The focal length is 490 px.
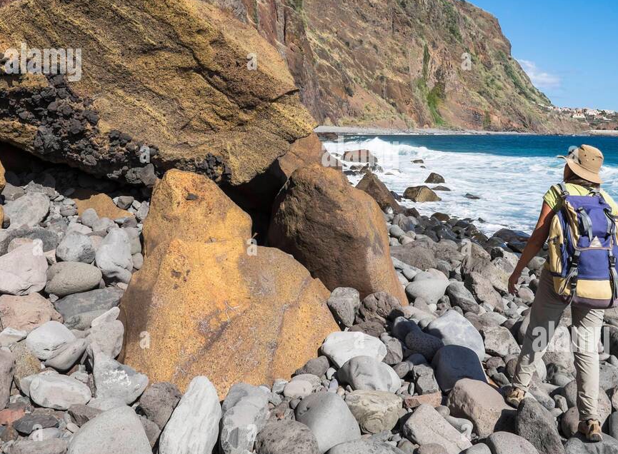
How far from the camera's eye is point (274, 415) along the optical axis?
368 cm

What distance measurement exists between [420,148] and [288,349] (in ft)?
102

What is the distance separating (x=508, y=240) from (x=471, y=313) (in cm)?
575

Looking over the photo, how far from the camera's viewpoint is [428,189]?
1565 centimetres

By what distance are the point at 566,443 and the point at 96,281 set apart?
13.3 feet

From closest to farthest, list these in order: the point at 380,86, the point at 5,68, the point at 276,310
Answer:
the point at 276,310
the point at 5,68
the point at 380,86

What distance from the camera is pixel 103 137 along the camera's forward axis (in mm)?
6054

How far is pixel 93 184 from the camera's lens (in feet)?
21.3

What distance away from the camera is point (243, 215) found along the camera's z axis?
18.3 ft

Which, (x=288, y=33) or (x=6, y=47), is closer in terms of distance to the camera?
(x=6, y=47)

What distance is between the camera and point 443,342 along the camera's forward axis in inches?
179

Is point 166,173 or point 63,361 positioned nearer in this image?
point 63,361

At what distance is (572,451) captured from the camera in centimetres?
328

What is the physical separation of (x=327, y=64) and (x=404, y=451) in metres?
52.5

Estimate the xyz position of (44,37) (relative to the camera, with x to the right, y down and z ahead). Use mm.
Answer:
(-2909, -2117, 5657)

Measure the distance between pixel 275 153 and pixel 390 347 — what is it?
9.52ft

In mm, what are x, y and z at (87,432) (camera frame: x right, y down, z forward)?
(-1235, 1155, 3041)

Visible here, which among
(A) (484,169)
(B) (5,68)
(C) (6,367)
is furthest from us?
(A) (484,169)

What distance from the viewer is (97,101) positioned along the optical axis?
606cm

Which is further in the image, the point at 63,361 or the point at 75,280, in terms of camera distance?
the point at 75,280

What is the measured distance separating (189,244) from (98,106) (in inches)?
106

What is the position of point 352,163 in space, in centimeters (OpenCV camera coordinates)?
(210, -304, 2310)

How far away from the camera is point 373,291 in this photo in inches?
207
